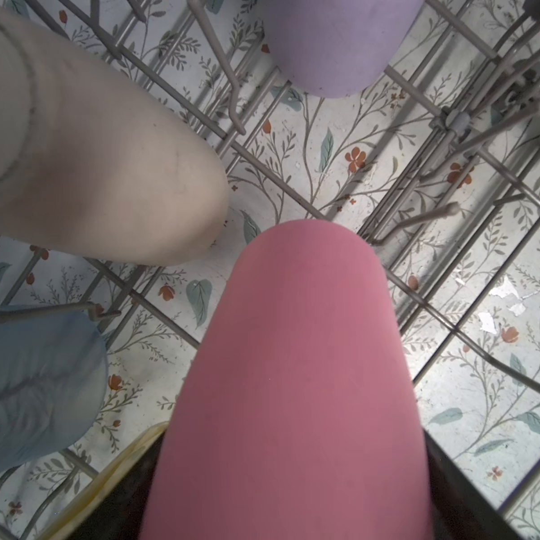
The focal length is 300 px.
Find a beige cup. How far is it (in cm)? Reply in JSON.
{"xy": [34, 147], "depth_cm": 7.8}
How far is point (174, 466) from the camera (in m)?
0.064
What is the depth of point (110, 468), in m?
0.081
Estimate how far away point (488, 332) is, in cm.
22.4
